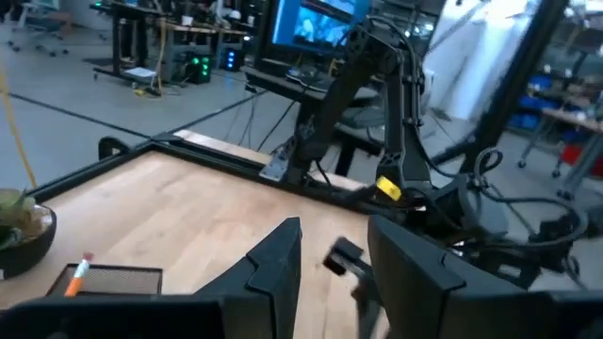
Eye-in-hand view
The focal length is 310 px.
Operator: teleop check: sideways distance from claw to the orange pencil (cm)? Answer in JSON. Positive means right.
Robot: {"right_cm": -19.8}
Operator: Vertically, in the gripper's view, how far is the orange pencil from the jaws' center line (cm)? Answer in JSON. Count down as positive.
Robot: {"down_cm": 11.5}
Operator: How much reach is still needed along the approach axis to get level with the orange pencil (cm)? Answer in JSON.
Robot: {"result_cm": 10.7}
